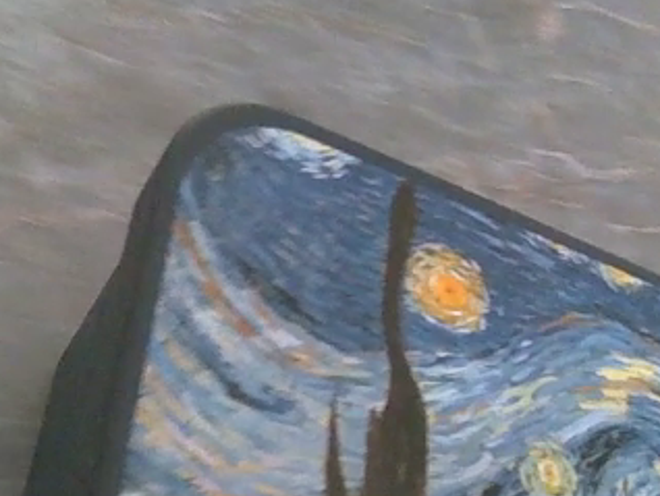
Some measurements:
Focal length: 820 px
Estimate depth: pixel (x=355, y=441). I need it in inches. Close to 3.6 inches.
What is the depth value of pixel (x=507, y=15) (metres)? Its depth is about 0.293 metres.
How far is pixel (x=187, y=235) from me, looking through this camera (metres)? I'd estimate 0.093 metres.
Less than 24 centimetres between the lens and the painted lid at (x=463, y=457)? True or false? true
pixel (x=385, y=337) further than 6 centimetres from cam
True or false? true
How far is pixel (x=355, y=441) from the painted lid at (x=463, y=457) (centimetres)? I'd say 1.5 centimetres.
